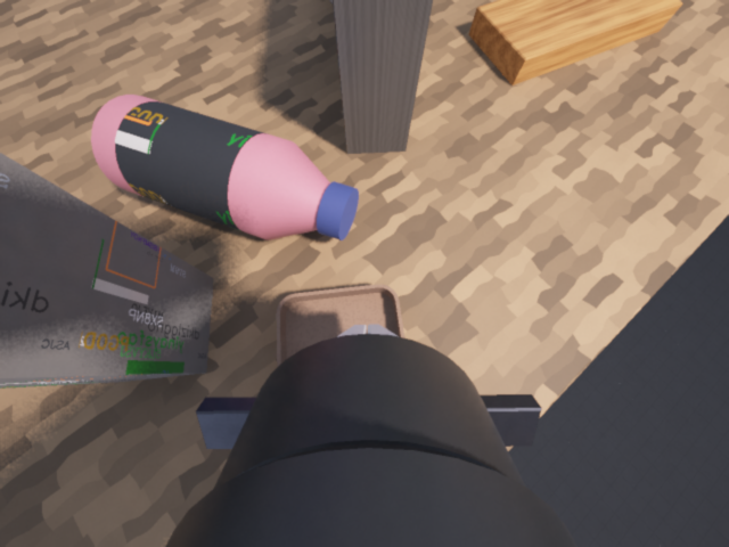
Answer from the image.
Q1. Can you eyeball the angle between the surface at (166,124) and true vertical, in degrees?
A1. 86 degrees

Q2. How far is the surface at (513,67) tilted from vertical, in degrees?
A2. 1 degree

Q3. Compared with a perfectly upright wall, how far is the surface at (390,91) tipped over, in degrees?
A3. 0 degrees

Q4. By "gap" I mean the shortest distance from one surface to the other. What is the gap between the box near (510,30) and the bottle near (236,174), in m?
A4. 0.171 metres

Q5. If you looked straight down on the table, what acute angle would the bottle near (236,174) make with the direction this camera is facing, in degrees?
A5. 68 degrees

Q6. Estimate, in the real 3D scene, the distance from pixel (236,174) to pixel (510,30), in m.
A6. 0.239 metres

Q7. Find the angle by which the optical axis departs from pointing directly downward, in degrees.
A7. 19 degrees

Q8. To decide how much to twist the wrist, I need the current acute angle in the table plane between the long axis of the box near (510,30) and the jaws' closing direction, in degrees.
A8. 24 degrees

